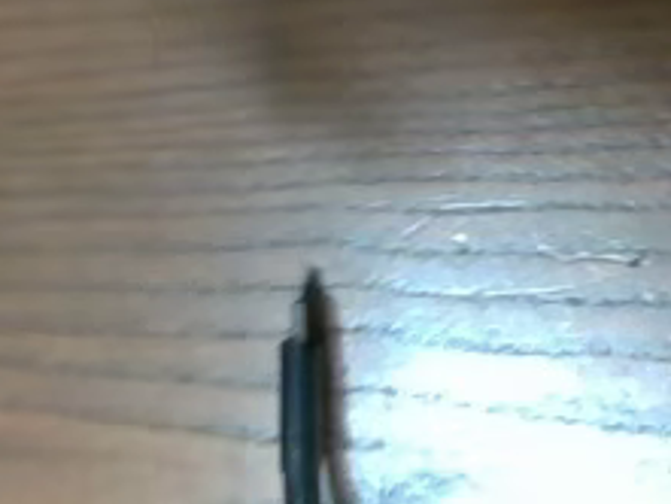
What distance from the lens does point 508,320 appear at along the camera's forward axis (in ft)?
0.538

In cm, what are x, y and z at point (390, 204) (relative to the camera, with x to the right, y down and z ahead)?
(0.9, -0.8, 16.4)

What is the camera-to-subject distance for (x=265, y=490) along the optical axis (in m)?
0.185

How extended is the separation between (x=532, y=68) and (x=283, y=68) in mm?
41

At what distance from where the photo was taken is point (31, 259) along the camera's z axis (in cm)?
18.5

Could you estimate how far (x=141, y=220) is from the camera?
176 millimetres

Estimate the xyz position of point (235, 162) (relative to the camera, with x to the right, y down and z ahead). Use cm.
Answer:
(-1.7, -1.6, 16.9)

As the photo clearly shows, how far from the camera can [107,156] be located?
0.573 ft

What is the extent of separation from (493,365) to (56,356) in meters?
0.083

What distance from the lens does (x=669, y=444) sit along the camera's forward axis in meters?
0.163

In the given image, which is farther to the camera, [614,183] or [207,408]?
[207,408]

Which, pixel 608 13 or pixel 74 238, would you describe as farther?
pixel 74 238

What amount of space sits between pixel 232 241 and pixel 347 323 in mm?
25

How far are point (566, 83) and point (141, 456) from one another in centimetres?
10.5

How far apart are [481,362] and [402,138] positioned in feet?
0.132

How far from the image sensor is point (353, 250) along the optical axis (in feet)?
0.550

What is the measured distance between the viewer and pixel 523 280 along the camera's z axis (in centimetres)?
16.1

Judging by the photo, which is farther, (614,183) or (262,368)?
(262,368)

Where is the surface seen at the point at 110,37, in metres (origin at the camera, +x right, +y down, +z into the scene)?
(-0.039, -0.037, 0.168)

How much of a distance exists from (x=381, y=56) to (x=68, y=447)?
0.323 ft

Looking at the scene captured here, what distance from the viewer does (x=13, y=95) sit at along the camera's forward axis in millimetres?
176
